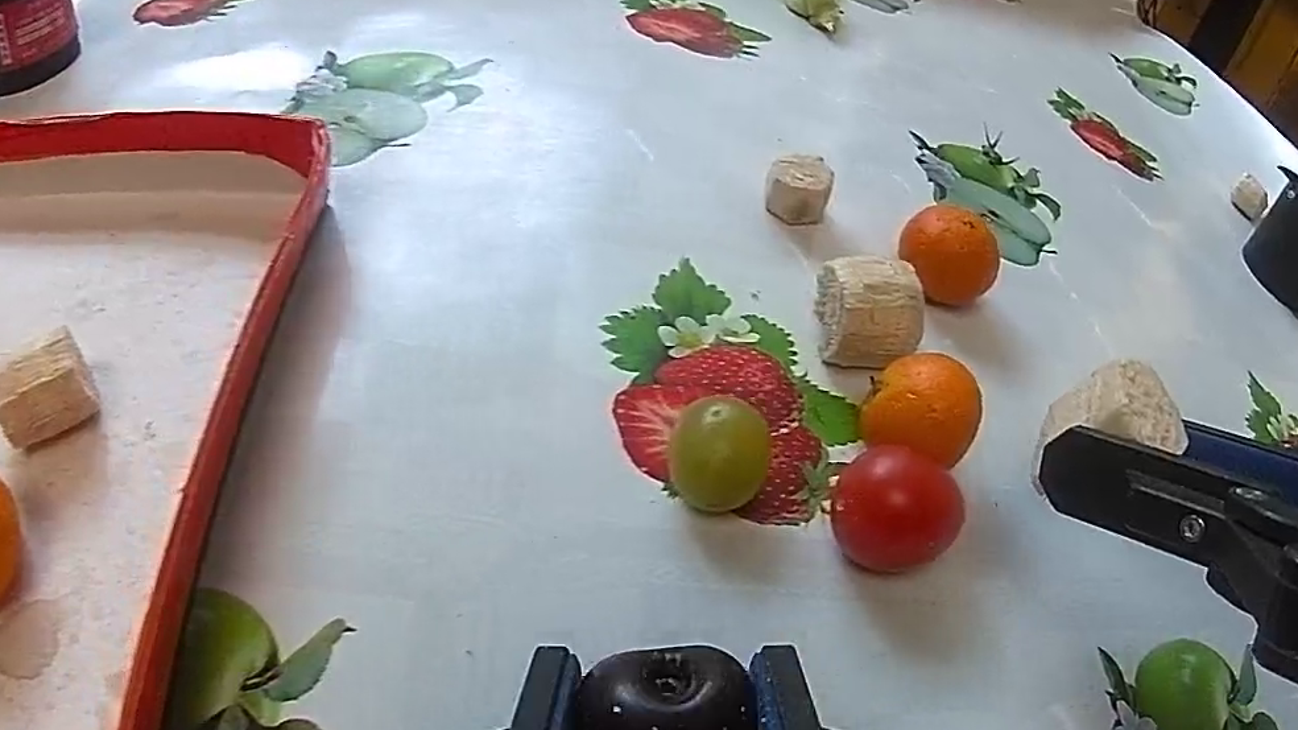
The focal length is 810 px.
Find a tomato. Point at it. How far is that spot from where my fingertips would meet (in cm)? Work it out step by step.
Where the fingertips would meet: pixel (659, 673), depth ~ 13.1 cm
Tomato: pixel (896, 503), depth ~ 18.3 cm
Forward = object depth - fingertip depth = 18.3 - 13.1 = 5.2 cm
Right of the fingertips ~ 5.5 cm
Down from the fingertips ~ -2.5 cm
Distance = sqrt(forward**2 + right**2 + down**2) = sqrt(5.2**2 + 5.5**2 + (-2.5)**2) = 8.0 cm
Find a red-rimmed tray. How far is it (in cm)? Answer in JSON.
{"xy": [24, 217], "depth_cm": 21.5}
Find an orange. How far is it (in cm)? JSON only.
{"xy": [925, 396], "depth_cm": 19.9}
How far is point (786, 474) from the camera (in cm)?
21.4
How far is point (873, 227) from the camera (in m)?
0.292
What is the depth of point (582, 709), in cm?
11.1
